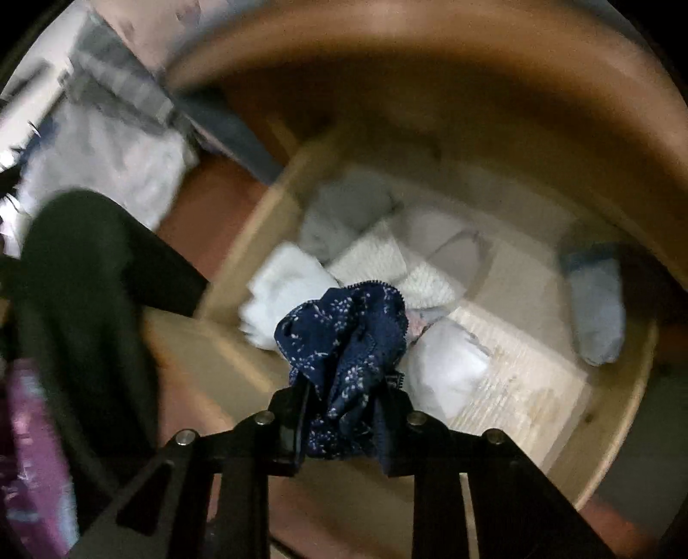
Ranking pixel column 199, row 212 and pixel column 544, row 431 by distance from the camera, which comes out farther?
pixel column 199, row 212

Tell me which of pixel column 347, row 332 and pixel column 284, row 399 sits nearer to the lens.
pixel column 284, row 399

Has pixel column 412, row 243 got more than 40 cm of space between it and the camera?
nope

